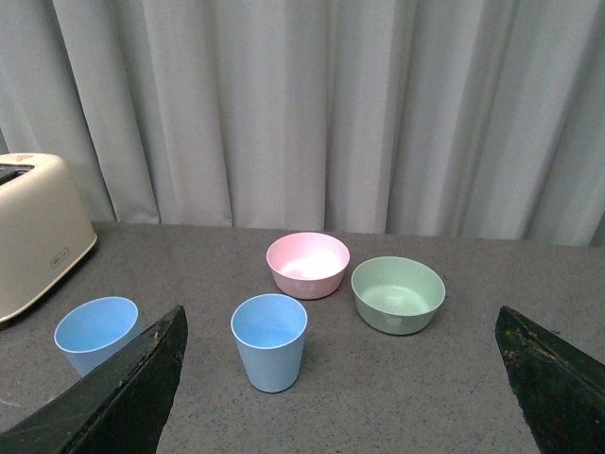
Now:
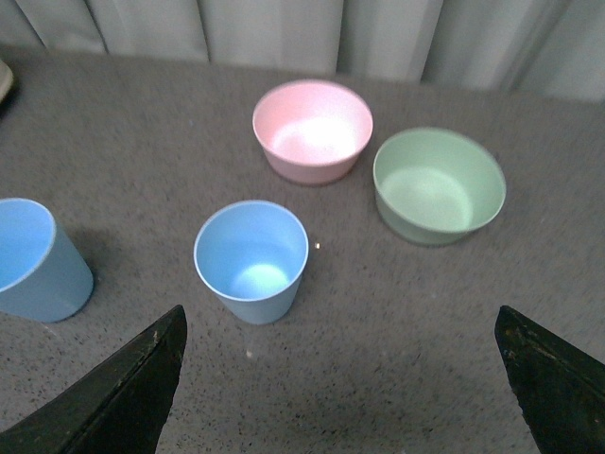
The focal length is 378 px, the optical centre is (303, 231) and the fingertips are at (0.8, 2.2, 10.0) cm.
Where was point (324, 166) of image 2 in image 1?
[318, 280]
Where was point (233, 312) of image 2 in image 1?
[252, 383]
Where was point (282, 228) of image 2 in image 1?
[289, 314]
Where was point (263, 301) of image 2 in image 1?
[277, 350]
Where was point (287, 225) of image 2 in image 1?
[293, 311]
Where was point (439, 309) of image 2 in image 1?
[411, 378]
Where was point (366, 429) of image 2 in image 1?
out of view
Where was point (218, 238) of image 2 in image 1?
[245, 321]
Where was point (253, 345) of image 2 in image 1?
[268, 409]
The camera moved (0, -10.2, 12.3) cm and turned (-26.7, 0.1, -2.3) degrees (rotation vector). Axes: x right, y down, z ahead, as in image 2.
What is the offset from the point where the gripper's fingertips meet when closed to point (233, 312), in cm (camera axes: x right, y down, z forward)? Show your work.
In image 1: (252, 383)
Lens distortion: small
With the camera's turn undone = (252, 383) rotated by (26.7, -0.1, 2.3) degrees = (253, 197)
Parallax in y = 197 - 312 = -115 px
Pixels from centre = 197 - 231 = -34 px
Depth = (focal length * move down - pixels from centre * move ahead) / parallax = (378 * (-10.2) - (-34) * 12.3) / (-115) = (-3855.6 - (-418.2)) / (-115) = -3437.4 / (-115) = 29.9 cm
Right of the camera = (x - centre x) * depth / focal length = (233 - 303) * 29.9 / 378 = -5.5 cm
Down from the camera = (y - centre y) * depth / focal length = (312 - 231) * 29.9 / 378 = 6.4 cm
From the fingertips = (right, down, depth) - fingertips = (-5.5, 6.4, 29.9) - (0.8, 2.2, 10.0) = (-6.3, 4.2, 19.9) cm
Between the fingers? no
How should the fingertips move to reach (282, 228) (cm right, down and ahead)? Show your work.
In image 1: (289, 314)
Lens distortion: small
With the camera's turn undone = (289, 314) rotated by (26.7, -0.1, 2.3) degrees = (288, 134)
Parallax in y = 134 - 228 = -94 px
Pixels from centre = 134 - 231 = -97 px
Depth = (focal length * move down - pixels from centre * move ahead) / parallax = (378 * (-10.2) - (-97) * 12.3) / (-94) = (-3855.6 - (-1193.1)) / (-94) = -2662.5 / (-94) = 28.3 cm
Right of the camera = (x - centre x) * depth / focal length = (282 - 303) * 28.3 / 378 = -1.6 cm
Down from the camera = (y - centre y) * depth / focal length = (228 - 231) * 28.3 / 378 = -0.2 cm
From the fingertips = (right, down, depth) - fingertips = (-1.6, -0.2, 28.3) - (0.8, 2.2, 10.0) = (-2.4, -2.4, 18.3) cm
Between the fingers? no
